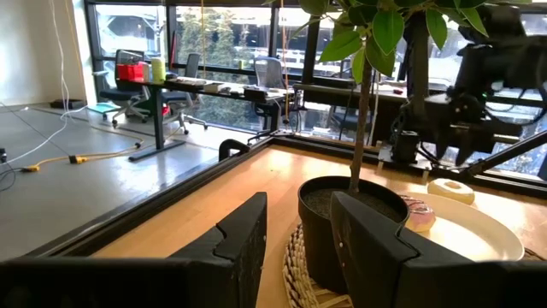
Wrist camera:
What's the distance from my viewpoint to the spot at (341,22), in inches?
Maybe 8.5 in.
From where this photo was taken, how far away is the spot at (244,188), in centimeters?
The camera is 54.6 cm from the spot at (244,188).
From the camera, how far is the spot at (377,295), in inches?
Depth: 3.1 in.
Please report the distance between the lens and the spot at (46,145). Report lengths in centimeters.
It's about 313.4 cm away.
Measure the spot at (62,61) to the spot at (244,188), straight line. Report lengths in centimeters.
My estimate is 547.9 cm.
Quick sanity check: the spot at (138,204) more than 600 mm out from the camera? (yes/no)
no
